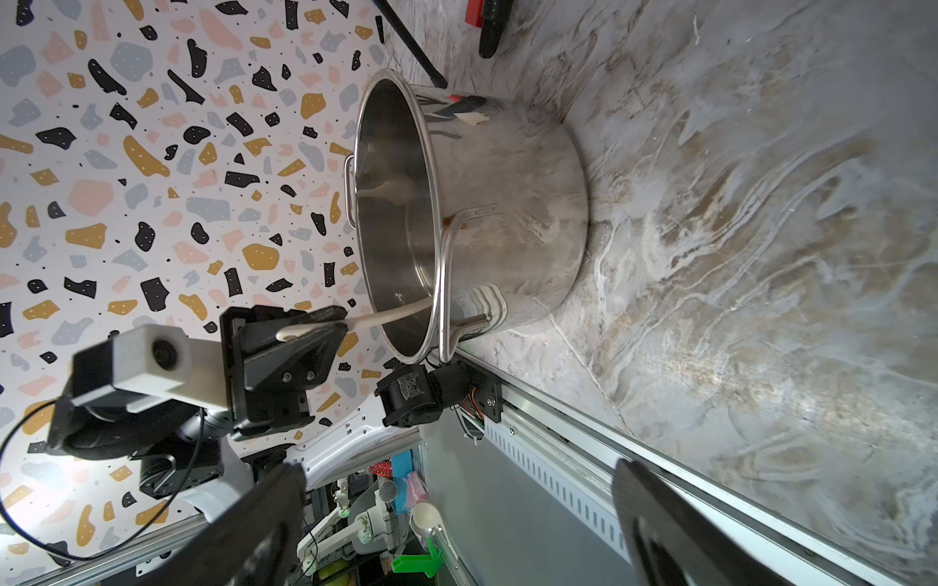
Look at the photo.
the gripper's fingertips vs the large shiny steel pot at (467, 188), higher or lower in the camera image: lower
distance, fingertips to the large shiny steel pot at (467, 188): 187 mm
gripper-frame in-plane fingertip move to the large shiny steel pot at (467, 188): 2 mm right; 43 mm up
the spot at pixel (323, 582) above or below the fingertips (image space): below
